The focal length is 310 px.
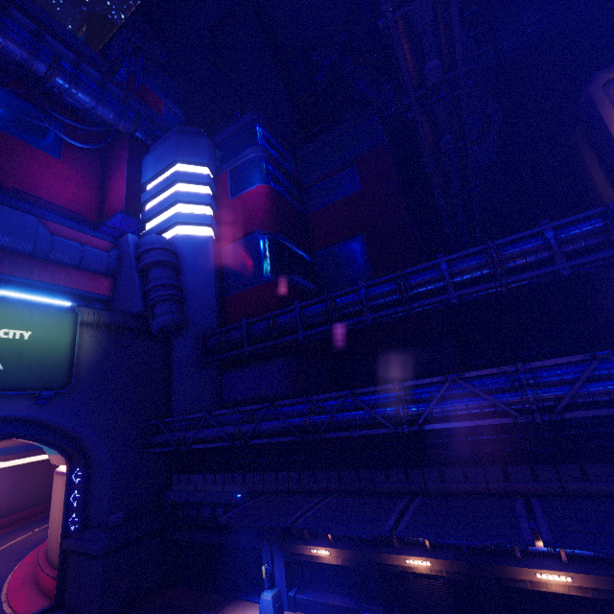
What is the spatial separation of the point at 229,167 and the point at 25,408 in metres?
26.8

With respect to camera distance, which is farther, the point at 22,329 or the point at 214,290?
the point at 214,290

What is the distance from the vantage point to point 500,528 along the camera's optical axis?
985 centimetres

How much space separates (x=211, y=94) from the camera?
201 ft

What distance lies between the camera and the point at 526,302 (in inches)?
1265

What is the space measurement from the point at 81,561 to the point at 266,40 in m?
66.5

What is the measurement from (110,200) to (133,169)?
442 centimetres

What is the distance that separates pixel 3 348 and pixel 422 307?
78.8 ft

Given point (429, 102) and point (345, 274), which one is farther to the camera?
point (345, 274)

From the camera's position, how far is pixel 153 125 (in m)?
39.2

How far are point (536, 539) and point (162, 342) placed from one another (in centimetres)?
2593

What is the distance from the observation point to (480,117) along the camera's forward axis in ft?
95.3

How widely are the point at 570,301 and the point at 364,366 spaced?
21681mm

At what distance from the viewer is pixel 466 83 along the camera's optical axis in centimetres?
1478

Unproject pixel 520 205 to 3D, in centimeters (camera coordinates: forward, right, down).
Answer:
(3591, 2497, -1184)

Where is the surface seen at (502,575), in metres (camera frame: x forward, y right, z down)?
(12.23, 7.78, 10.68)

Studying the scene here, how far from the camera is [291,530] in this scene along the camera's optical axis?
690 inches

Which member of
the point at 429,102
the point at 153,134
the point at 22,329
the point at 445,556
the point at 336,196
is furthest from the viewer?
the point at 153,134

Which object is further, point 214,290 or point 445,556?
point 214,290

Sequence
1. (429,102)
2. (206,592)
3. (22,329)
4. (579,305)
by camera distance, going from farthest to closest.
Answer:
(579,305), (206,592), (22,329), (429,102)

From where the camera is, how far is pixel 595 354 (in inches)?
434

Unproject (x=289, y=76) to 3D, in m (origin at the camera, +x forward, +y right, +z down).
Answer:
(54.81, -3.17, -41.20)

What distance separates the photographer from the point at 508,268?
651 inches
